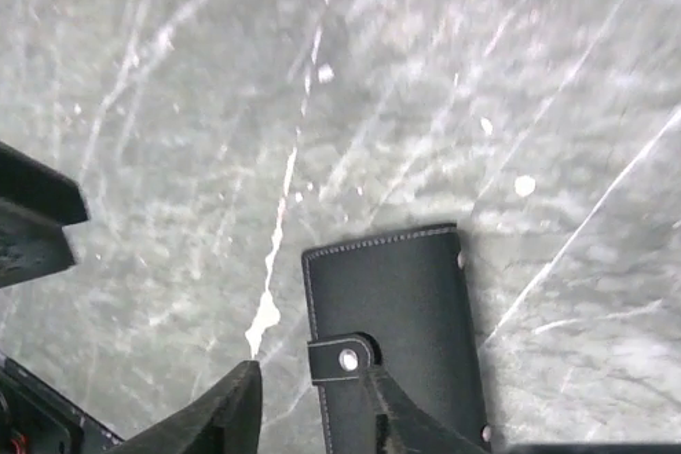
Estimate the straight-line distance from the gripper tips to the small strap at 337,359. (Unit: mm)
95 mm
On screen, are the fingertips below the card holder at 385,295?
Yes
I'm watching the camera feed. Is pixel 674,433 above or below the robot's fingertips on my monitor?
Below
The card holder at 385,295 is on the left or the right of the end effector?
Right
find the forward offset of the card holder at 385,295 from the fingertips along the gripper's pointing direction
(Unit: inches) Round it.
3 in
